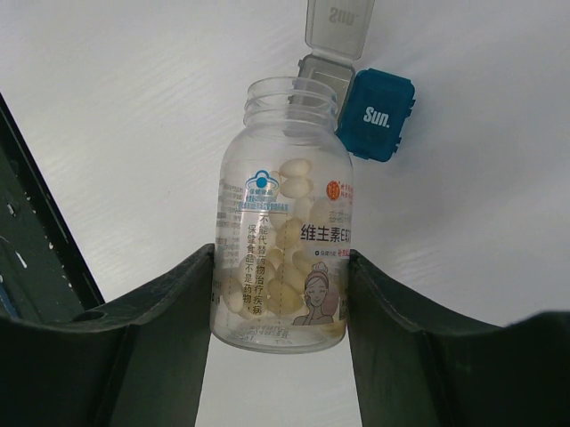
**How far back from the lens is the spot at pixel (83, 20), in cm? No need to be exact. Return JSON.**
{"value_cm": 21}

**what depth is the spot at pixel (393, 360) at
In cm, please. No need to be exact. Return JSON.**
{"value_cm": 7}

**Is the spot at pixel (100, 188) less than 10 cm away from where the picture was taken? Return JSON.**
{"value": false}

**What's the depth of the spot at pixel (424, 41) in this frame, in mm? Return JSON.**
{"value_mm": 174}

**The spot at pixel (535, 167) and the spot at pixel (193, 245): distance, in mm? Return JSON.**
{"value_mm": 195}

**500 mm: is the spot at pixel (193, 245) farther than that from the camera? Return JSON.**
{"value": false}

